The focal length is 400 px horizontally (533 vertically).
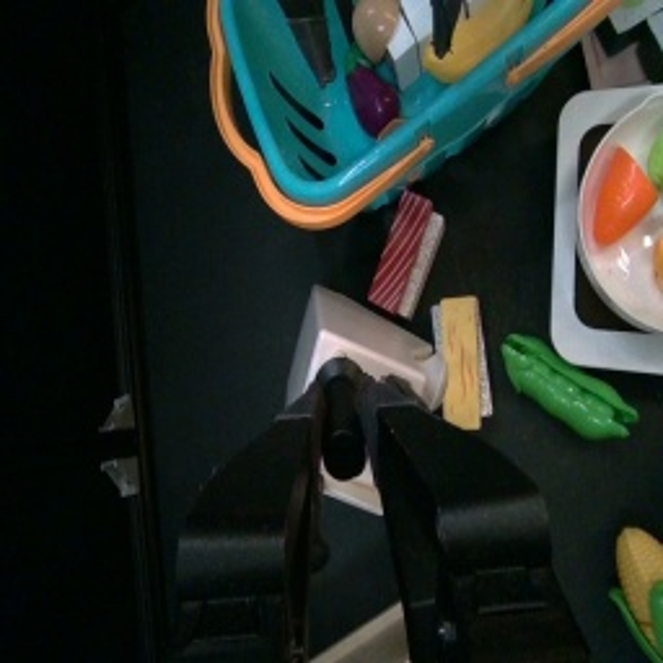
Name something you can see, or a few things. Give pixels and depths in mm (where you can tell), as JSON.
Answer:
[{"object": "yellow cheese slice", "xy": [459, 361], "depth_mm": 308}, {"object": "knife sharpener", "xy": [353, 345]}]

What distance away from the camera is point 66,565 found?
0.34 meters

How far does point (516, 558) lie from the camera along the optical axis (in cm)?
7.1

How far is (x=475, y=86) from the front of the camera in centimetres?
22.6

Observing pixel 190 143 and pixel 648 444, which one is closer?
pixel 648 444

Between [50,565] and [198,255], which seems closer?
[50,565]

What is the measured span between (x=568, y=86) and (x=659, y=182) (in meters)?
0.11

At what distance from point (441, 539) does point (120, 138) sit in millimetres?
519

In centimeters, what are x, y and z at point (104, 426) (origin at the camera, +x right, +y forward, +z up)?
(-21.9, 39.9, -6.8)

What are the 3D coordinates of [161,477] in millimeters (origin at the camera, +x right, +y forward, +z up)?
(-170, 418, -112)

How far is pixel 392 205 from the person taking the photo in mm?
368

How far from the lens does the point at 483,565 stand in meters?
0.07

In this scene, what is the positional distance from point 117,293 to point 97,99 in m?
0.18

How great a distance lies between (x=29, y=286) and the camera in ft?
1.16

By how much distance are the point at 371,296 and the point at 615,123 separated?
19.9cm

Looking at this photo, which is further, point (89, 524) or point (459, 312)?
point (89, 524)

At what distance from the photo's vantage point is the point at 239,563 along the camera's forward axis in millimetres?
70

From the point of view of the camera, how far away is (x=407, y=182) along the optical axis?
329 mm
